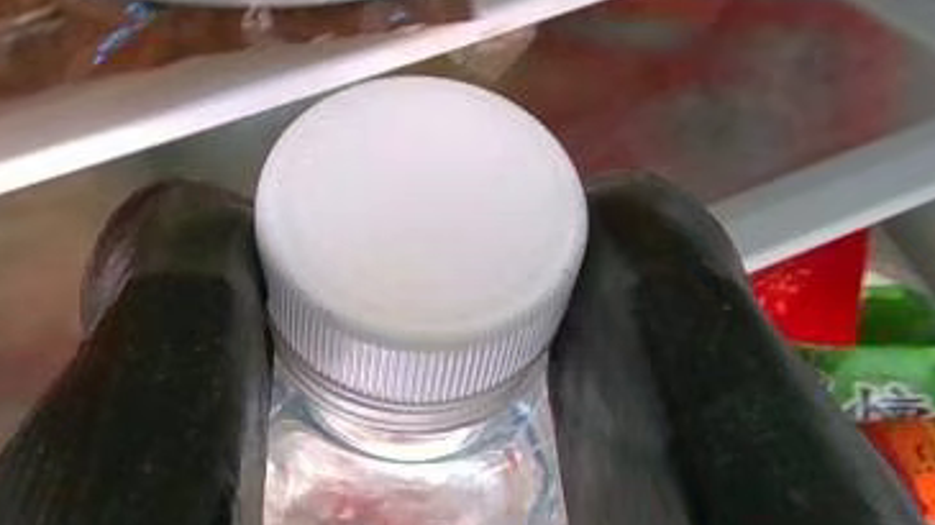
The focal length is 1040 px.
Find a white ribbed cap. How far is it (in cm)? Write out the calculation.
Pixel: (416, 201)
Edge pixels: (421, 78), (421, 405)
Size in the image = 405 - 78 = 327 px
Real size ≈ 3.0 cm
Distance = focal length × real size / size in the image = 1040 × 3.0 / 327 = 9.5 cm
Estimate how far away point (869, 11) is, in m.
0.512
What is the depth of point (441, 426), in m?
0.094
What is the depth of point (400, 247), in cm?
8.8
